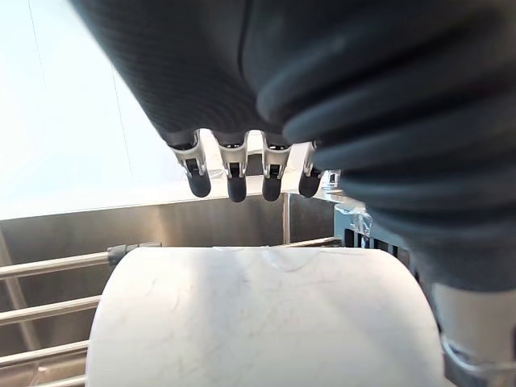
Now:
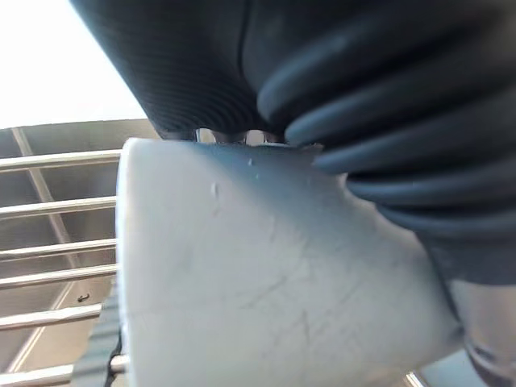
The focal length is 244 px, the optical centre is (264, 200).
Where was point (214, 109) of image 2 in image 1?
on the gripper
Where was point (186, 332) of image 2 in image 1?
out of view
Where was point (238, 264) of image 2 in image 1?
out of view
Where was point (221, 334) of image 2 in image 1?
out of view
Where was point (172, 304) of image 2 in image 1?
out of view
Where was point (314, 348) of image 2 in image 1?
out of view
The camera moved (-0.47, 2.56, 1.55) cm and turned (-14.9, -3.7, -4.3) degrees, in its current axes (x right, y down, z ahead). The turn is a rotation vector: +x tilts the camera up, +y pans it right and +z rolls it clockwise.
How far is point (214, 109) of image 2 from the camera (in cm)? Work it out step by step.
Match in image 1: it moves with the camera, so can't triangulate
Depth by eye ≈ 7.6 cm
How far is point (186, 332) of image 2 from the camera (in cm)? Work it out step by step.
Match in image 1: out of view, so can't triangulate
Depth by eye ≈ 5.6 cm
